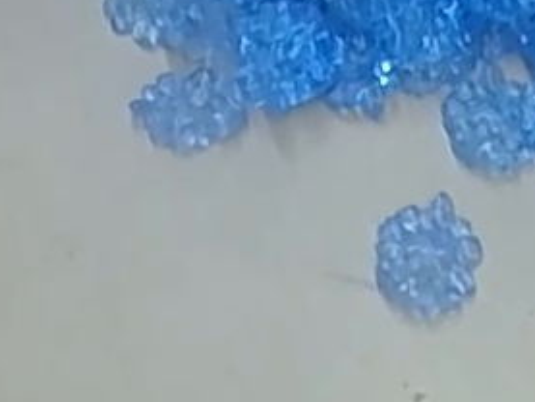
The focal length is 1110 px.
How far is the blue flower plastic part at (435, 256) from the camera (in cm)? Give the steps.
Edges: (439, 193), (439, 318)
True size ≈ 3.8 cm
Size in pixels = 318 − 193 = 125 px
Distance = focal length × true size ÷ size in pixels = 1110 × 3.8 ÷ 125 = 33.7 cm
